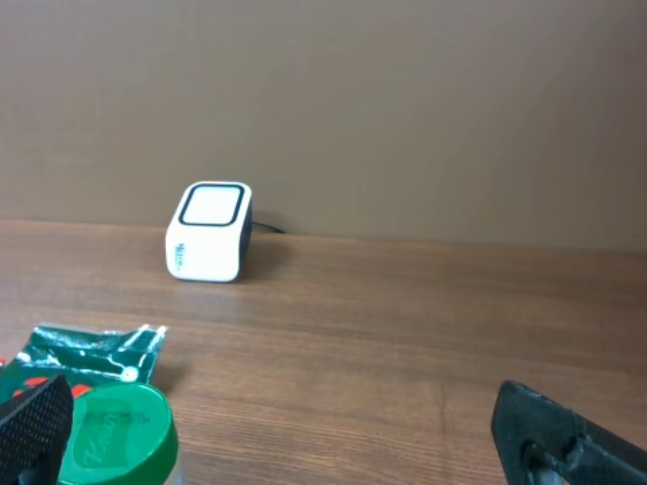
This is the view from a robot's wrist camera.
**Question:** Depth of the surface at (x=467, y=279) from the viewer? Measure in millimetres.
**Answer:** 542

**Question:** Relative to the surface at (x=551, y=457), how far back does the surface at (x=103, y=131) sit? Measure in millimetres.
**Answer:** 531

**Question:** What is the distance between the camera and the surface at (x=587, y=140)? Measure in millimetres.
**Answer:** 562

**Question:** Depth of the surface at (x=105, y=82) from the viewer? Measure in millimetres.
**Answer:** 580

**Question:** Tell me how far into the scene the surface at (x=508, y=34) sits, measured from the camera. Measure in millimetres.
**Answer:** 519

